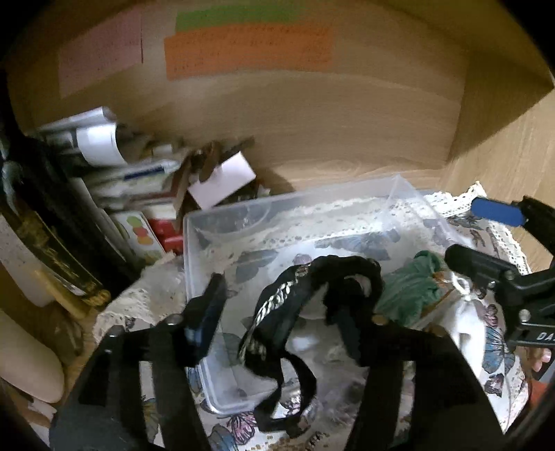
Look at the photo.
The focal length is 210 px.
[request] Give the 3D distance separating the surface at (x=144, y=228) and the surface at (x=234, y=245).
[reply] 0.102 m
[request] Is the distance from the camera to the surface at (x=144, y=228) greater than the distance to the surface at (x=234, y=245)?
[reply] No
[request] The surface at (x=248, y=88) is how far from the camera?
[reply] 0.224 m
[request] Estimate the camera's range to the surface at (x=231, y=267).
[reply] 0.234 m
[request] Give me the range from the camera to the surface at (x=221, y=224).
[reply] 0.214 m
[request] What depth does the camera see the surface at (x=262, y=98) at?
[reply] 0.237 m
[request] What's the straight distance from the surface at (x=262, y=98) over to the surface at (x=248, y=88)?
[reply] 0.023 m
